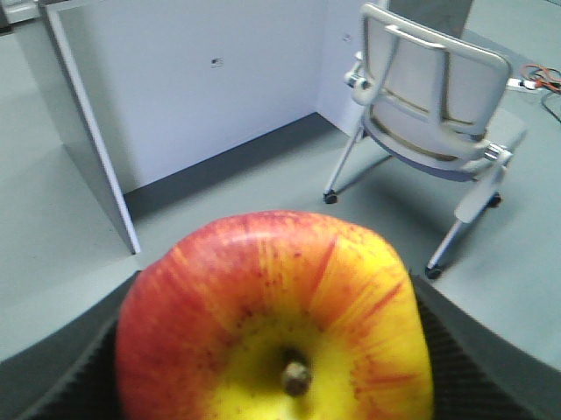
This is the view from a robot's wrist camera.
### Pixel (28, 271): less than 3 m from camera? Write 1 for yes and 0 for no.
1

### Compare pixel (239, 179) with pixel (327, 360): which one is closer to the camera?
pixel (327, 360)

### Which of pixel (49, 158) and pixel (535, 38) is at the greater distance from the camera?
pixel (535, 38)

### What's the depth of pixel (535, 188) in this frame?
~1.88 m

